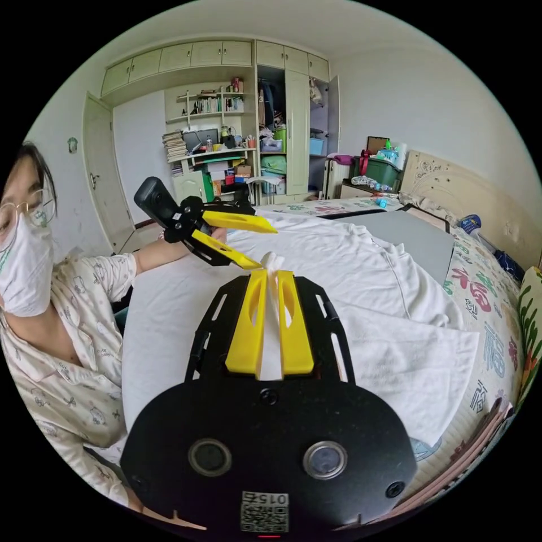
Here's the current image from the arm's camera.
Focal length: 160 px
**Question:** I'm wondering how far pixel <198, 152> is from pixel <350, 253>. Report lengths in m.
**Answer:** Around 2.83m.

**Question:** Looking at this photo, is pixel <298, 184> farther from the camera than pixel <370, 311>?
**Answer:** yes

**Question:** depth check: pixel <266, 153> vs pixel <196, 237>, which is farther
**Answer:** Farther: pixel <266, 153>

**Question:** If I'm looking through this camera, how far away is pixel <198, 152>? Report lengths in m.
**Answer:** The camera is 1.99m from pixel <198, 152>.

**Question:** How far apart, point to point, are pixel <370, 311> and pixel <266, 153>? Report lengths in m.
**Answer:** The distance is about 3.01m.

**Question:** Is pixel <350, 253> further away from the camera than pixel <329, 157>?
**Answer:** no

**Question:** Checking: how far is pixel <196, 237> from pixel <329, 157>? Report lengths in m.
**Answer:** 2.94m or so.

